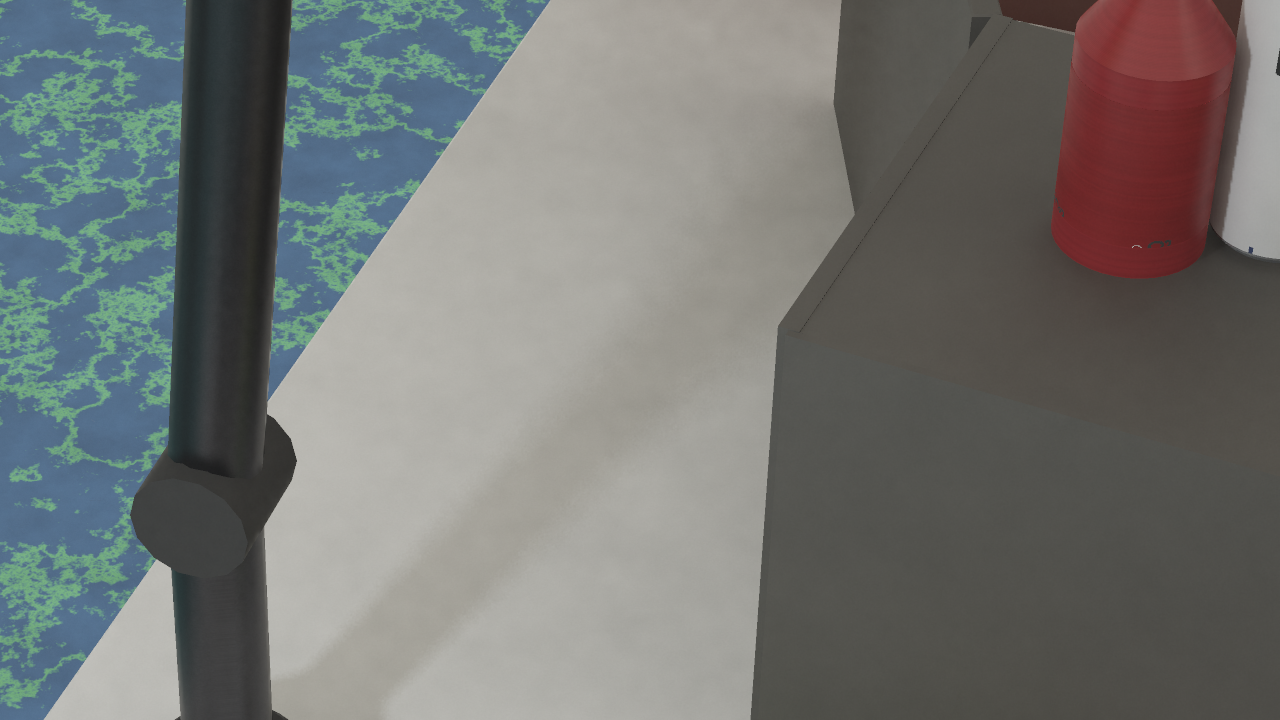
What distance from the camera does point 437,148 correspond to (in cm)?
343.1

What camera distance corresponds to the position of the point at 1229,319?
4.592 feet

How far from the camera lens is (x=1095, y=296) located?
1409mm

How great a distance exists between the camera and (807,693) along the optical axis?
148.6cm

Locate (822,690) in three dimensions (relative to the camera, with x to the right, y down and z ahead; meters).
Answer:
(0.076, 0.138, 1.482)

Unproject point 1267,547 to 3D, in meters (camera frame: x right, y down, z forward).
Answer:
(0.238, 0.071, 1.344)

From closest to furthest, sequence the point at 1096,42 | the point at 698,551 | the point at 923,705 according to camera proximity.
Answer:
the point at 1096,42 < the point at 923,705 < the point at 698,551

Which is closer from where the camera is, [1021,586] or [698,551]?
[1021,586]

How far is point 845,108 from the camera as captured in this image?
79.30 inches

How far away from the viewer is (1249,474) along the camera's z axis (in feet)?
4.356

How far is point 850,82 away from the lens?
1.991 metres

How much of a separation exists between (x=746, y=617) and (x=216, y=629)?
308 millimetres

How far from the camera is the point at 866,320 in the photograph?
1392 mm

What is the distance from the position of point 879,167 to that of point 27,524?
128.6 centimetres

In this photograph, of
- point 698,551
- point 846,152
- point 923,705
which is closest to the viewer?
point 923,705

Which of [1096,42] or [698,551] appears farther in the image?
[698,551]

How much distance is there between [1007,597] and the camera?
141.1 centimetres

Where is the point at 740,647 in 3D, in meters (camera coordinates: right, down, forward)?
(0.048, 0.137, 1.696)

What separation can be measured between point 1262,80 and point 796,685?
12.59 inches

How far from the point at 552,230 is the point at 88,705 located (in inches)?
17.42

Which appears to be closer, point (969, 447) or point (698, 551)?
point (969, 447)

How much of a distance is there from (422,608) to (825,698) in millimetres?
292

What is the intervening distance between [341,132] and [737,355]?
162.1 centimetres
